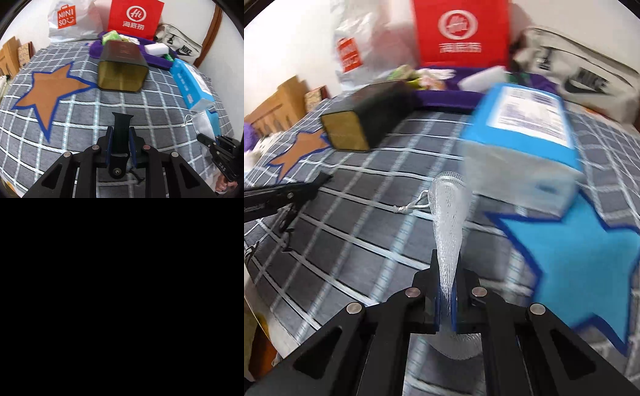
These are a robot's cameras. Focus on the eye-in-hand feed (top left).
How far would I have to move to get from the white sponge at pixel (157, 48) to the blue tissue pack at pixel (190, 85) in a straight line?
18.3cm
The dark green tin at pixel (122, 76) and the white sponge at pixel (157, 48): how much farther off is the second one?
12.4cm
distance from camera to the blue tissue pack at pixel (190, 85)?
17.5cm
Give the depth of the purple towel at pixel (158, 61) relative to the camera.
23.8cm
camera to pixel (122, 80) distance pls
15.0cm
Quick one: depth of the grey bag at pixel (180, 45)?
34.6cm
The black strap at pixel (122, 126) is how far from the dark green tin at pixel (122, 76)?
7.7cm
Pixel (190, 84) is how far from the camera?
17.8cm
